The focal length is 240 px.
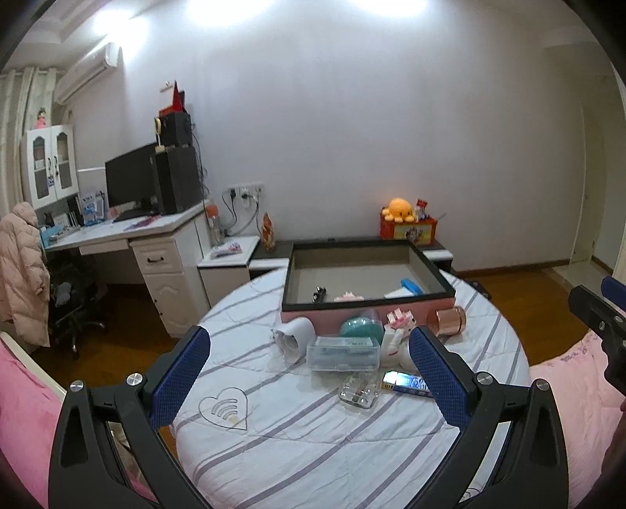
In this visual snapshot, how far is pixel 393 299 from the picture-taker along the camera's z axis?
0.334 metres

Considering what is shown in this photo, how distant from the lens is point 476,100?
1112 millimetres

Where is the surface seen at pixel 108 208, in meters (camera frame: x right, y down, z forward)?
(-1.626, -0.398, 1.447)

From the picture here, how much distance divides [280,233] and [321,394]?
1364mm

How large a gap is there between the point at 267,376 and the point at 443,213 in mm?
1652

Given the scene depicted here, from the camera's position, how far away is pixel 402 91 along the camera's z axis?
116.2cm

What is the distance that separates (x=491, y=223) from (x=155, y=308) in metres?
2.737

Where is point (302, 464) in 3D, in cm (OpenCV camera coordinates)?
(-0.5, 20.5, 17.4)

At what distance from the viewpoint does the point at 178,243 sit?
106.8cm

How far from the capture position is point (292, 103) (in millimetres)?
1226

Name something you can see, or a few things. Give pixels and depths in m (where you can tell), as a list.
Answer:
- clear plastic case (344, 352)
- blue shiny pack (406, 381): 0.248 m
- small clear box (358, 391)
- rose-gold cylinder (448, 318): 0.307 m
- white desk (129, 239): 1.024 m
- striped white cloth (313, 430): 0.211 m

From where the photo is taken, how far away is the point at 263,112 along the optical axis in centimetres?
124.8

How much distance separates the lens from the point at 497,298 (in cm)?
138.2

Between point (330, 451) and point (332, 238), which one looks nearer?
point (330, 451)

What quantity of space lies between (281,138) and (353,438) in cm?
145.7

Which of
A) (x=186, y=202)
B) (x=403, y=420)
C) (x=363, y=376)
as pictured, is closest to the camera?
(x=403, y=420)

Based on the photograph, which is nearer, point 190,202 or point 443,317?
point 443,317

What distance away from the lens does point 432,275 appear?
414 mm
